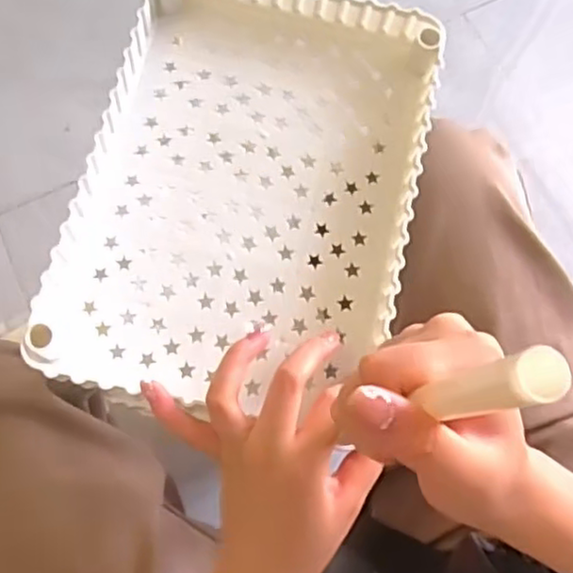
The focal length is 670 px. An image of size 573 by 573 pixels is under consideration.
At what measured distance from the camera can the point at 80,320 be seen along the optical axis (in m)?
0.40

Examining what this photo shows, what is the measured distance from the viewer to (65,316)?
15.49 inches

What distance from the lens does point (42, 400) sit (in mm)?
439

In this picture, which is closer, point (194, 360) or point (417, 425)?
point (417, 425)

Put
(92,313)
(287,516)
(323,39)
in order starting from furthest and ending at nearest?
(323,39) → (92,313) → (287,516)

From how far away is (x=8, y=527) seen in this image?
40.2 cm

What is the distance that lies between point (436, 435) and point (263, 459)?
0.13 metres

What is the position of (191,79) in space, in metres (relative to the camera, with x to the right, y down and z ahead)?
(-0.064, -0.141, 0.445)

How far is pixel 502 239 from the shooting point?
1.458 ft

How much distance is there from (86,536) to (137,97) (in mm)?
281

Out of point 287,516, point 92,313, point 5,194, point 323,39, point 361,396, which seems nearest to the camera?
point 361,396

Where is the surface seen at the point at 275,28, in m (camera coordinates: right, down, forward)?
(-0.007, -0.179, 0.454)

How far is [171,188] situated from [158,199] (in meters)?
0.01

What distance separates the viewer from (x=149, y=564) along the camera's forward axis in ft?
1.41

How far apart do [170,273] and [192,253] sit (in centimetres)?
1.9

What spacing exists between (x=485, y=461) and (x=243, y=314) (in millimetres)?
202

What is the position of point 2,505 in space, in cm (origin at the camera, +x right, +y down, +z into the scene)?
(-17.1, 13.1, 40.4)

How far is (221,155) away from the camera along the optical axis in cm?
43.4

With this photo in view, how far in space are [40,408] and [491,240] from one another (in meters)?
0.31

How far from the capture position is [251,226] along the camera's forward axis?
426 mm

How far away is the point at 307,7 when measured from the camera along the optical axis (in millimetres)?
457

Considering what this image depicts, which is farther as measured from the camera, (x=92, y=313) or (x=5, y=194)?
(x=5, y=194)
